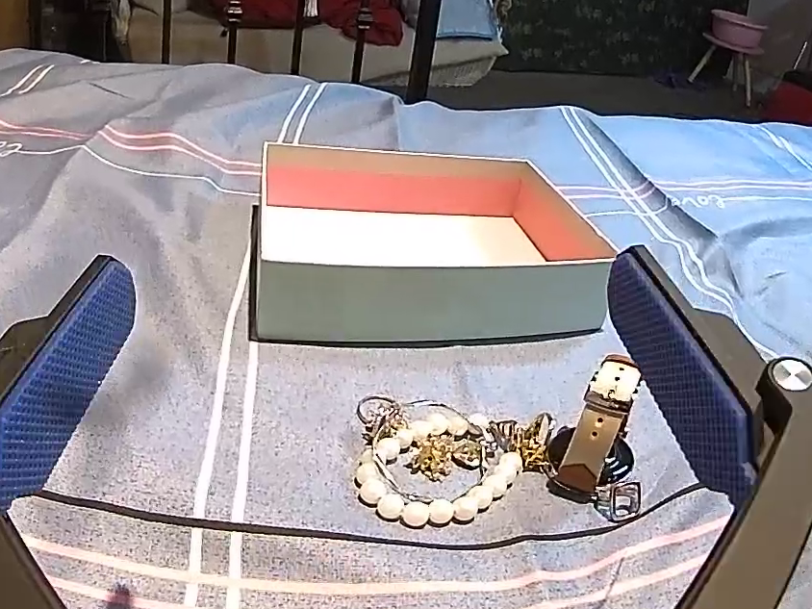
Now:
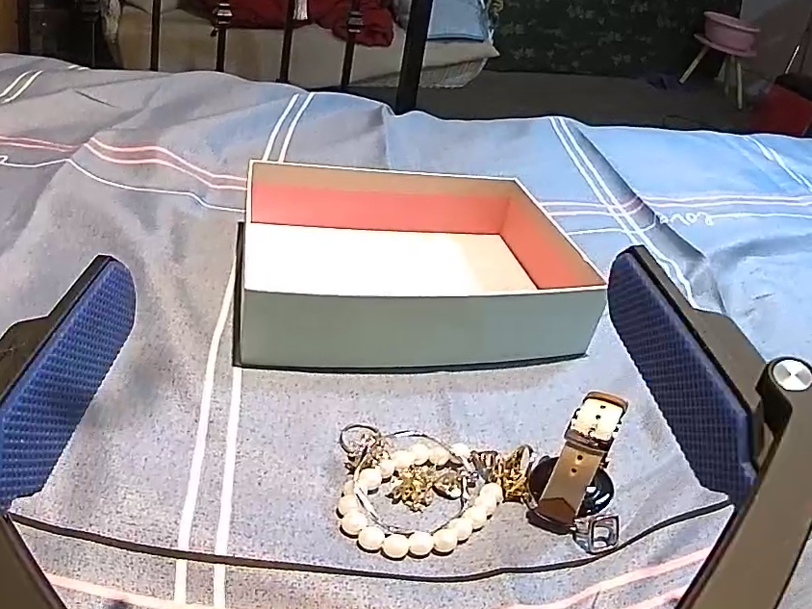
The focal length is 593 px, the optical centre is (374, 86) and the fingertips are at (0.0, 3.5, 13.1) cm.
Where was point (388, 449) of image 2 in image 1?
[406, 418]
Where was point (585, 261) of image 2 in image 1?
[599, 235]
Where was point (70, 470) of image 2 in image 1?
[83, 443]
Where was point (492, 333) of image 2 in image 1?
[506, 308]
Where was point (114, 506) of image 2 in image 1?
[129, 475]
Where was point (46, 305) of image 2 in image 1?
[48, 303]
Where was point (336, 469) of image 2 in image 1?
[353, 439]
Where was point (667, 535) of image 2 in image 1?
[689, 501]
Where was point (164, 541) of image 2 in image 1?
[180, 509]
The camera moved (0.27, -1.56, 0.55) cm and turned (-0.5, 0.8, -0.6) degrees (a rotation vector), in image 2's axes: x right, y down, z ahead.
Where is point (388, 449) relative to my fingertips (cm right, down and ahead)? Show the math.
Same point in image 1: (406, 418)
Lens distortion: too large to triangulate
Depth ≈ 22.5 cm
Right of the camera ≈ 0.6 cm
Down from the camera ≈ 15.9 cm
From the fingertips = (right, down, depth) - fingertips = (0.6, 15.9, 22.5) - (0.0, 3.5, 13.1) = (0.6, 12.4, 9.4) cm
Between the fingers? no
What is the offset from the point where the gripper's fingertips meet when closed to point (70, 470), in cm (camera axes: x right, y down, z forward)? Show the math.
Same point in image 1: (83, 443)
Lens distortion: too large to triangulate
Depth ≈ 17.2 cm
Right of the camera ≈ -11.8 cm
Down from the camera ≈ 15.0 cm
From the fingertips = (right, down, depth) - fingertips = (-11.8, 15.0, 17.2) - (0.0, 3.5, 13.1) = (-11.8, 11.5, 4.1) cm
Between the fingers? no
